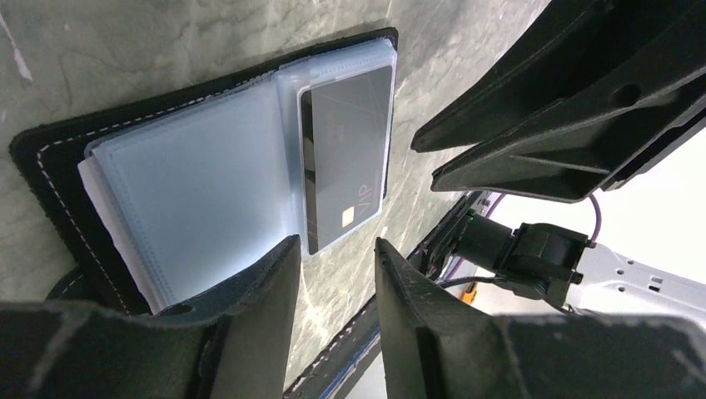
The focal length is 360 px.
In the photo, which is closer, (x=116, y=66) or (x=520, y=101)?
(x=116, y=66)

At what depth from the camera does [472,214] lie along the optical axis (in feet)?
1.543

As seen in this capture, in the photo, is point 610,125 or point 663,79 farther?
point 610,125

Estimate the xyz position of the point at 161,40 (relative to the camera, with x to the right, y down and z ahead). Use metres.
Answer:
(-0.053, -0.045, 0.098)

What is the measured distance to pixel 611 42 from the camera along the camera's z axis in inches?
6.04

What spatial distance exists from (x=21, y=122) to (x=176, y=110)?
0.034 metres

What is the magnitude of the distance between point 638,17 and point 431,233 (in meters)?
0.292

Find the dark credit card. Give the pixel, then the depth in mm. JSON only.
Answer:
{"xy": [350, 141], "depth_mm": 165}

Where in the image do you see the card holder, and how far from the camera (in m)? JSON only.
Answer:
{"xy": [51, 166], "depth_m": 0.084}

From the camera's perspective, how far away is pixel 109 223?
9.5 centimetres

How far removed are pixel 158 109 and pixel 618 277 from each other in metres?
0.434

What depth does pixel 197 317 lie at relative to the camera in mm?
70

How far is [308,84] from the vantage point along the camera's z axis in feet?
0.435

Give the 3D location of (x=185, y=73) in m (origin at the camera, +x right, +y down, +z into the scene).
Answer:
(-0.050, -0.039, 0.107)

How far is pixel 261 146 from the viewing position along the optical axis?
126 mm

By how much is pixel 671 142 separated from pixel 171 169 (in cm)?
19.7

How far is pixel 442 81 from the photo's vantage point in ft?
0.875

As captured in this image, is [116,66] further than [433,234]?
No

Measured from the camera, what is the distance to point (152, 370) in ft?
0.149
